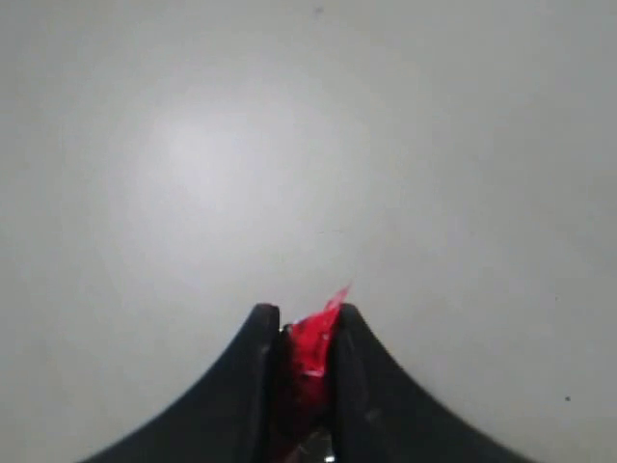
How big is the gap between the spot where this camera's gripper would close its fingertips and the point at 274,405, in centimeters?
2.3

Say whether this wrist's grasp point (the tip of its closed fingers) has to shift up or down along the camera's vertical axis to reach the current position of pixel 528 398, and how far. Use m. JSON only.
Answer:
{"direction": "down", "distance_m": 0.057}

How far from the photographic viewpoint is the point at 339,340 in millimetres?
97

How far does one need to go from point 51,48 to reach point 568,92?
0.402m

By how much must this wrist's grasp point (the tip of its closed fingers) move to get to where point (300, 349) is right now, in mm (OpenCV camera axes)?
(-1, -3, -21)

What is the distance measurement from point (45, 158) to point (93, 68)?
0.277ft

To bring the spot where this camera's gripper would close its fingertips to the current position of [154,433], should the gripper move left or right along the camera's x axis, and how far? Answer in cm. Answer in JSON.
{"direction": "left", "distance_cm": 2.0}

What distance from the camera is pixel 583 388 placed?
0.225 metres

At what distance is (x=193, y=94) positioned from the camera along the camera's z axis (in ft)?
1.160

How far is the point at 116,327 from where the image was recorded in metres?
0.296

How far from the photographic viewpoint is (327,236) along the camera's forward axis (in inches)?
11.20

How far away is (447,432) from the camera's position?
2.62 inches

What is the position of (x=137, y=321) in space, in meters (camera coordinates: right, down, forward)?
(-0.104, 0.068, 0.294)

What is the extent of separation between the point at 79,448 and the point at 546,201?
0.969 feet

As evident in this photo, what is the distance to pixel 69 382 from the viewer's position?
11.39 inches

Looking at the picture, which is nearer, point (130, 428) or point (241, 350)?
point (241, 350)

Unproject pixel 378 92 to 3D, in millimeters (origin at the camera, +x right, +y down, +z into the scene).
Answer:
(47, -79, 315)

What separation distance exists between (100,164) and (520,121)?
0.285 meters

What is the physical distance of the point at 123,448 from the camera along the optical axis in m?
0.061

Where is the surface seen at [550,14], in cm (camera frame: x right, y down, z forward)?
(15.5, -12.5, 30.6)

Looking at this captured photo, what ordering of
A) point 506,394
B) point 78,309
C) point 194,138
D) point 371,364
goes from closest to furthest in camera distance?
point 371,364 < point 506,394 < point 78,309 < point 194,138

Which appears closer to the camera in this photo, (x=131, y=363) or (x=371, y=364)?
(x=371, y=364)

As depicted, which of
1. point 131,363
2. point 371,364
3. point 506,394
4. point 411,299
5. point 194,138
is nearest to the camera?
point 371,364

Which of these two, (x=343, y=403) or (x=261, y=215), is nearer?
(x=343, y=403)

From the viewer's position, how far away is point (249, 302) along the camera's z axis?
28.1 centimetres

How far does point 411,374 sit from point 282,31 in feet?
0.836
